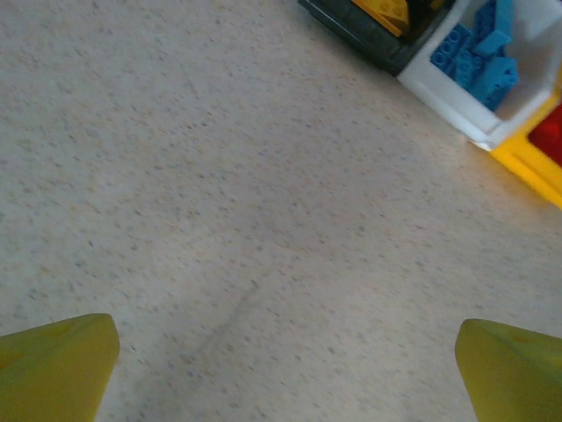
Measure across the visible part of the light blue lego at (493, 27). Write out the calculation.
Real span ≈ 3.9 cm
Endpoints: (474, 27), (511, 28)
Apparent span = √((511 − 474)² + (28 − 27)²) = 37 px
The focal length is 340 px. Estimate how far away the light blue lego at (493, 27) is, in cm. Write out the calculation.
Distance from the camera = focal length × real span / apparent span = 340 × 3.9 / 37 = 35.8 cm
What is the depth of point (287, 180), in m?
0.295
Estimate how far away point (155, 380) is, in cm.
22.5
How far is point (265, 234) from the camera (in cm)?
27.5
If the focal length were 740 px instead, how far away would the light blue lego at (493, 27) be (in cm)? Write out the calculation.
Distance from the camera = focal length × real span / apparent span = 740 × 3.9 / 37 = 78.0 cm
